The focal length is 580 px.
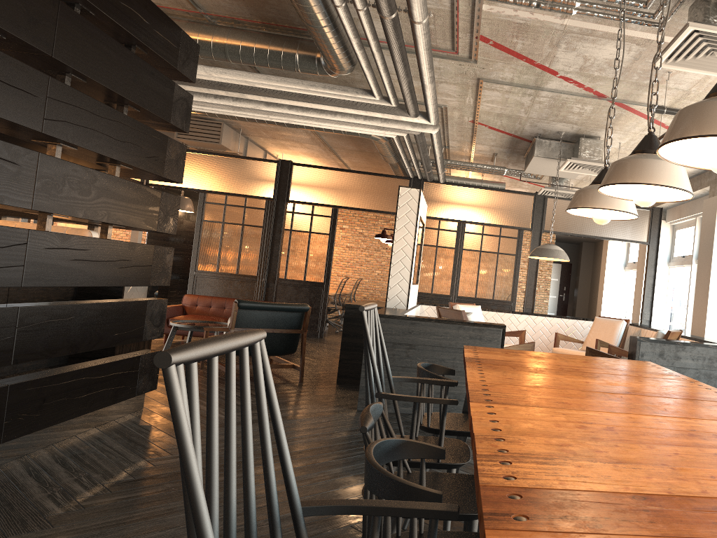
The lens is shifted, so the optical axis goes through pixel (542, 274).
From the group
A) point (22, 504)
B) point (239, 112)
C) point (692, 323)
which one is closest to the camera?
point (22, 504)

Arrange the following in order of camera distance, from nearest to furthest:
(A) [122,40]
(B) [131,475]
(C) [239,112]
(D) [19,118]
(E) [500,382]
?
(E) [500,382] → (D) [19,118] → (B) [131,475] → (A) [122,40] → (C) [239,112]

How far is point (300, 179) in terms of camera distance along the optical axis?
29.1ft

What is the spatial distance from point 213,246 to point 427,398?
9102mm

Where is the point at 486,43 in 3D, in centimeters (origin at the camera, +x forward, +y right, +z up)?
(470, -47, 187)

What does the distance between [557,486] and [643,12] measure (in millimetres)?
3243

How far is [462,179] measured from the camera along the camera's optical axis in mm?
9922

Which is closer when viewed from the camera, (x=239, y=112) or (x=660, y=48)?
(x=660, y=48)

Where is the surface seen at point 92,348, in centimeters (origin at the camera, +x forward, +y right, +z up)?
(351, -271, -44)

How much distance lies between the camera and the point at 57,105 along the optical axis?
9.81ft

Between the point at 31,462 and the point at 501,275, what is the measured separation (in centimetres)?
764

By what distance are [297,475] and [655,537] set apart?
2.88 m

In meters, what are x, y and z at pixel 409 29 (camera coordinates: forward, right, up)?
(4.58, -1.06, 1.93)

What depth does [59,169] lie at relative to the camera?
306cm

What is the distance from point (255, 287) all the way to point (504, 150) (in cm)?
493

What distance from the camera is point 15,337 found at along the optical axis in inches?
113

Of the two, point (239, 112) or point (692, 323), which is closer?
point (239, 112)

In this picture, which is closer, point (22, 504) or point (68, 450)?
point (22, 504)

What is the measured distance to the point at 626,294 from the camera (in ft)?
43.1

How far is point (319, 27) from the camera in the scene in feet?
12.8

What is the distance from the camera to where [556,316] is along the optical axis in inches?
341

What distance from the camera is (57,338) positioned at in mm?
3185

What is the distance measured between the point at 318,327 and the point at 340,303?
154 cm
